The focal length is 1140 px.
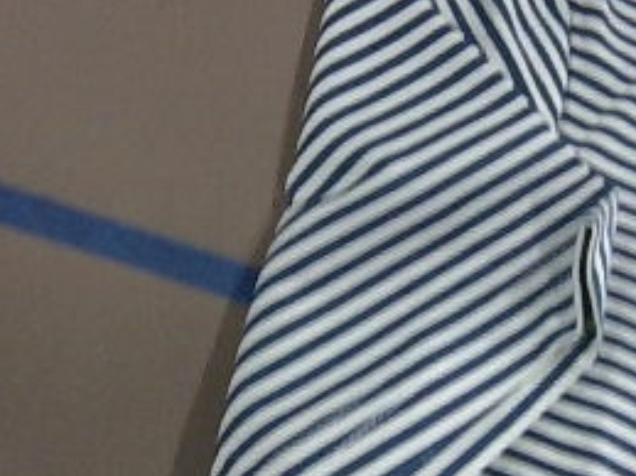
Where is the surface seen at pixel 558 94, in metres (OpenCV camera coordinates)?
(0.066, -0.039, 0.311)

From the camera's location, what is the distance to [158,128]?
0.994ft

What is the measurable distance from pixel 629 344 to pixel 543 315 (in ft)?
0.083

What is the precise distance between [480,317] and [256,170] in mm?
70

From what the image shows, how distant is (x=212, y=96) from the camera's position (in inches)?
12.14

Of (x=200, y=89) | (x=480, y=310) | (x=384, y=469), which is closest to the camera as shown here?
(x=384, y=469)

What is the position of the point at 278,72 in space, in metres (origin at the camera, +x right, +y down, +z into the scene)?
(-0.010, -0.045, 0.313)

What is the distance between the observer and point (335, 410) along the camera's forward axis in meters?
0.270

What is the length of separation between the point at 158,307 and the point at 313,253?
0.133 feet

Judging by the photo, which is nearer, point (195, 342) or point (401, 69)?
point (195, 342)

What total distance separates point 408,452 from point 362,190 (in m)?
0.070

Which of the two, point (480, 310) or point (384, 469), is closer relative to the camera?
point (384, 469)

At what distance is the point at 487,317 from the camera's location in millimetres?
285

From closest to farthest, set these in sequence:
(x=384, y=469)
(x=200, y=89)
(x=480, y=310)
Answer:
(x=384, y=469)
(x=480, y=310)
(x=200, y=89)

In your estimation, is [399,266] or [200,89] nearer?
[399,266]

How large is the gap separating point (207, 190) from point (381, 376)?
0.068m

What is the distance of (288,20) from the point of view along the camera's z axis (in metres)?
0.319

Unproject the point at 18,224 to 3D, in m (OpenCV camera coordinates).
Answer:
(-0.074, -0.003, 0.289)

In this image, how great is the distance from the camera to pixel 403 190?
29.5 cm

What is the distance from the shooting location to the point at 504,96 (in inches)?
12.12

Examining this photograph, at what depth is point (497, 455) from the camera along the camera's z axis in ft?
0.904

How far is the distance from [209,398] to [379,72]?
0.326 ft

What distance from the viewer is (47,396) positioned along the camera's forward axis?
275mm
